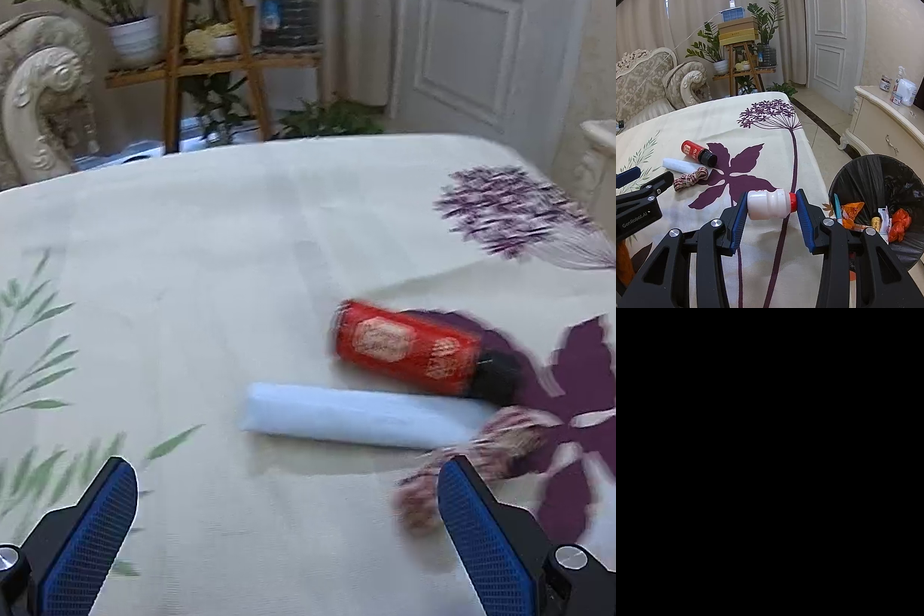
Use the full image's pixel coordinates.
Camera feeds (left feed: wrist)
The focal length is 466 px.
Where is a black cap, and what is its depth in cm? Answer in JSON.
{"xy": [494, 375], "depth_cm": 15.2}
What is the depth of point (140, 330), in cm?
19.2
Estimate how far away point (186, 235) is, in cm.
23.8
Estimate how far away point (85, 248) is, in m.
0.234
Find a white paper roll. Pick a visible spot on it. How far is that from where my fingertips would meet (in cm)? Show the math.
Where the fingertips would meet: at (289, 466), depth ≈ 13.1 cm
White paper roll: at (356, 417), depth ≈ 15.0 cm
Forward = object depth − fingertip depth = 15.0 − 13.1 = 1.9 cm
Right of the fingertips ≈ 2.2 cm
Down from the fingertips ≈ -1.1 cm
Straight-line distance = √(forward² + right² + down²) = √(1.9² + 2.2² + (-1.1)²) = 3.1 cm
